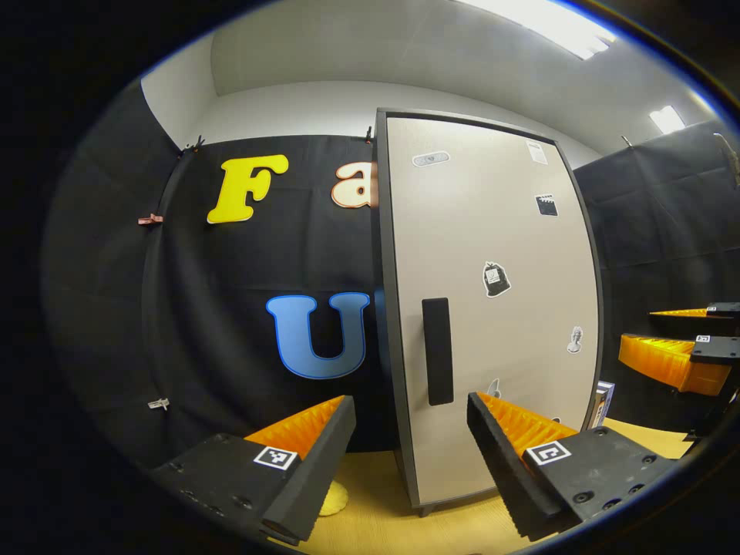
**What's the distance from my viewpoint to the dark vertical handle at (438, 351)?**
25.3 cm

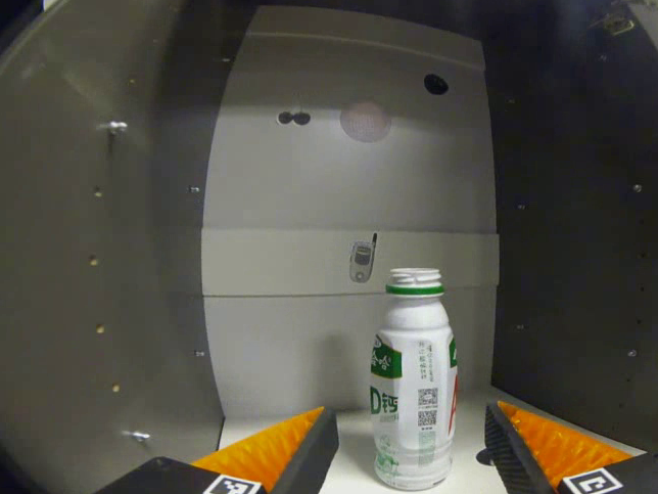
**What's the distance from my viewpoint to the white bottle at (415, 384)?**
19.1 cm

